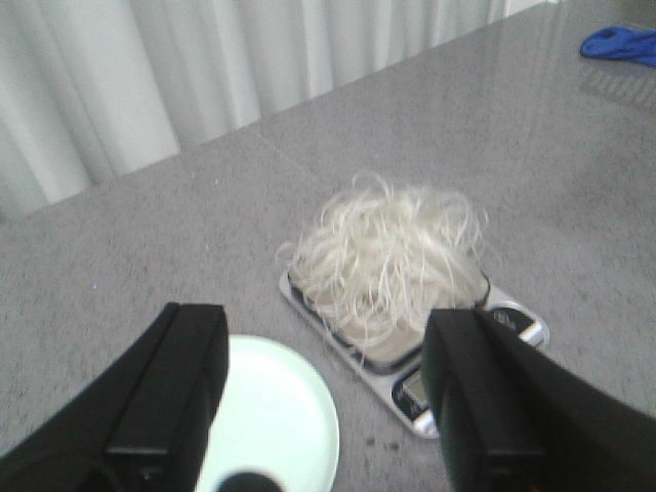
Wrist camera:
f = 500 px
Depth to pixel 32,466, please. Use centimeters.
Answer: From the lens, pixel 32,466 is about 6.6 cm away.
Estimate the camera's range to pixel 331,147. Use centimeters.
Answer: Pixel 331,147 has a depth from the camera of 67.4 cm.
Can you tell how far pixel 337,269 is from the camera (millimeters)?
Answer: The distance from the camera to pixel 337,269 is 408 mm.
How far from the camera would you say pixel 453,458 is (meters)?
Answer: Pixel 453,458 appears at a camera distance of 0.090 m.
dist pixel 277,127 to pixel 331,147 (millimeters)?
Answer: The distance separating pixel 277,127 and pixel 331,147 is roughly 100 mm.
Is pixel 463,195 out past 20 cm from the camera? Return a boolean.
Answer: True
